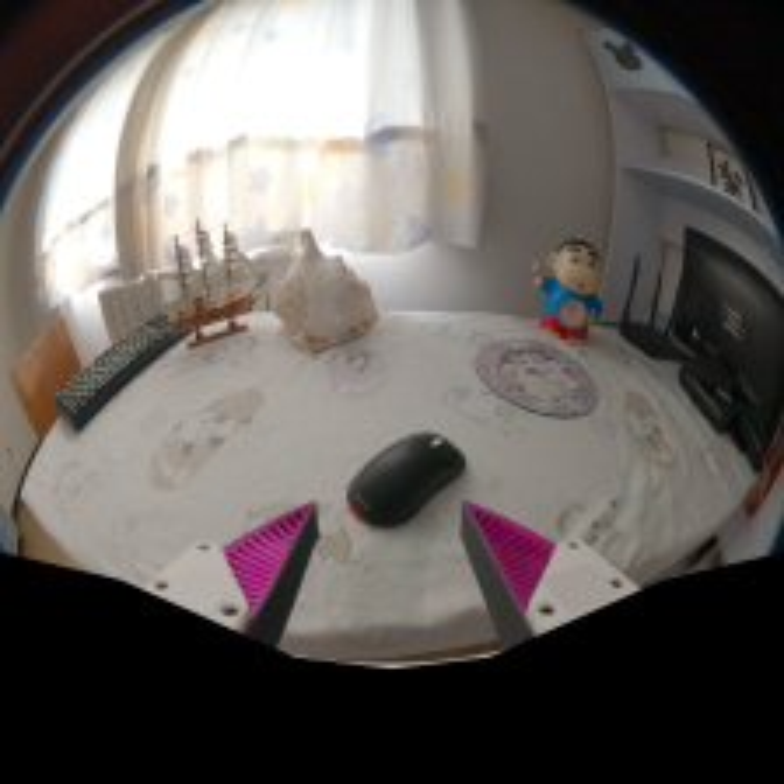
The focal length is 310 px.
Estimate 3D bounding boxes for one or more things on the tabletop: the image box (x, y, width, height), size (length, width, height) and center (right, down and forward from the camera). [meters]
black computer mouse: [346, 434, 120, 94], [0.112, 0.058, 0.032], [0.014, 0.080, 0.276] m

